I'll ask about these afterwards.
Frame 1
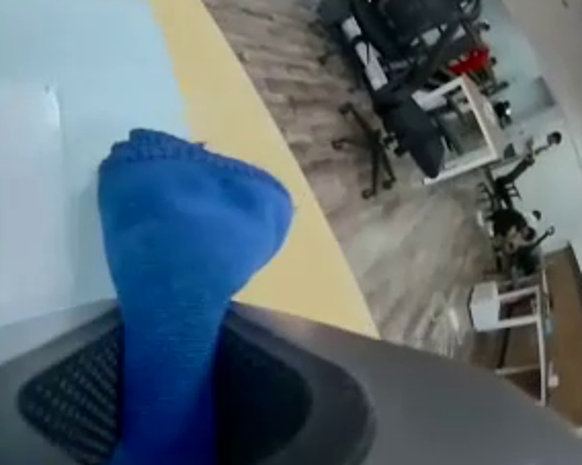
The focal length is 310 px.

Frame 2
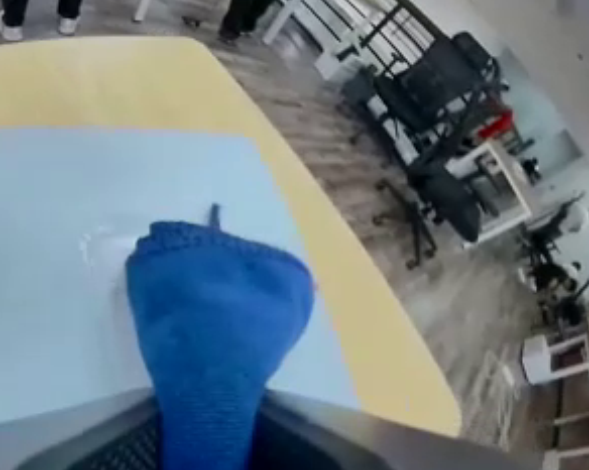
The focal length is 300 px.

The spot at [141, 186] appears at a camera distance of 0.14 m.
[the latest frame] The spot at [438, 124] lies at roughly 2.42 m from the camera.
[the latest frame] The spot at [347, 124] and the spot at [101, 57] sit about 2.47 m from each other.
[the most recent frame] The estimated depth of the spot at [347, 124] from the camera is 2.51 m.
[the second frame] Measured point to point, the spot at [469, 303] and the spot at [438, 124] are 1.50 m apart.
